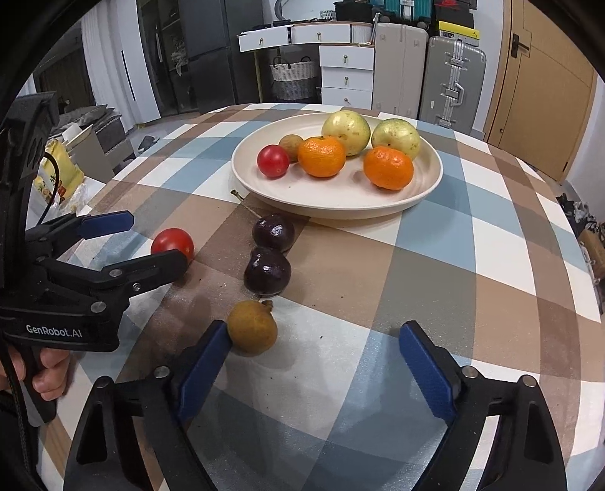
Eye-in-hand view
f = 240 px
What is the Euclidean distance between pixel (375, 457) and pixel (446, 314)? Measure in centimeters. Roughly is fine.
I get 10 cm.

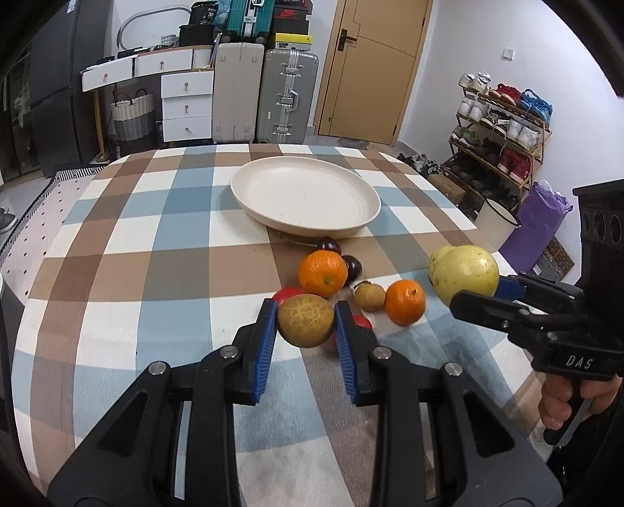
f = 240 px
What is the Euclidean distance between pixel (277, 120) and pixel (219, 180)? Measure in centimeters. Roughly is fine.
I get 143 cm.

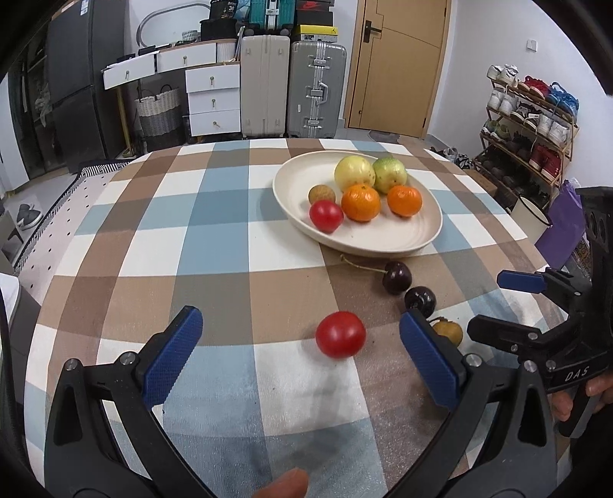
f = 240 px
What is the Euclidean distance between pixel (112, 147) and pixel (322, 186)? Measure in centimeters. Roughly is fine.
I get 225 cm.

